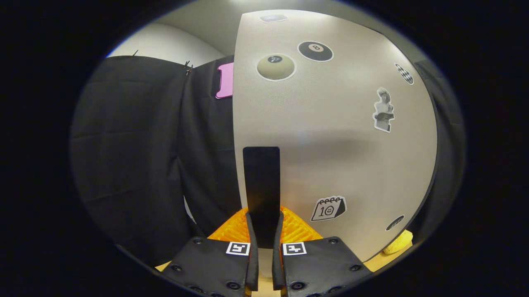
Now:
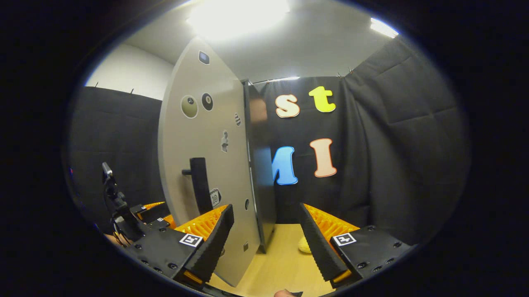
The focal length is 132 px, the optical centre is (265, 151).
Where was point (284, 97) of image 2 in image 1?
hidden
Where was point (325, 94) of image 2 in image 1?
hidden
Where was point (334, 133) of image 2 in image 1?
hidden
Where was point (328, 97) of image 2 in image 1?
hidden
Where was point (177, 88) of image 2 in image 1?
moved
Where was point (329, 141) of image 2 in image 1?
hidden
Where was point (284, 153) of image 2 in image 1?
hidden
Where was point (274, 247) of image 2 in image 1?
hidden
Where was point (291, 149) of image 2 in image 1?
hidden
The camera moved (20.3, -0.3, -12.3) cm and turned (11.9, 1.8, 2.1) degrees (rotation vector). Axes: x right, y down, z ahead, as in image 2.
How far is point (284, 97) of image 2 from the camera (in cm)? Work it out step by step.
Match in image 1: hidden, so can't triangulate
Depth ~ 100.7 cm
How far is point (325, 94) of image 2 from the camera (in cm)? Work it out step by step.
Match in image 1: hidden, so can't triangulate
Depth ~ 96.1 cm
